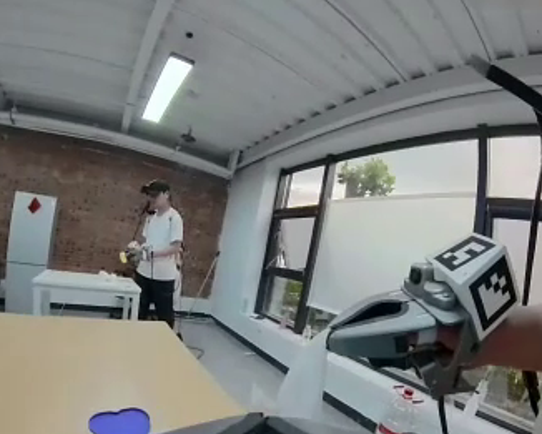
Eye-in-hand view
### I'm trying to figure out if point (414, 203) or point (364, 160) is closer to the camera. Which?
point (414, 203)

### What's the camera depth reading for point (150, 103), in metres?
about 2.60 m

### How far is it from point (414, 203) over to point (364, 160), in metres?
about 0.90 m

### Which of point (70, 95) and point (216, 162) is at the greater distance from the camera?
point (216, 162)

### Straight-line distance, point (216, 162) to point (70, 95), in metres?
about 2.61 m

### Measure how far point (150, 103) and point (95, 145) are from each other. Report lengths in metres.
about 1.74 m

### Give me the depth of point (95, 145). Report lengths in metres.
about 3.57 m

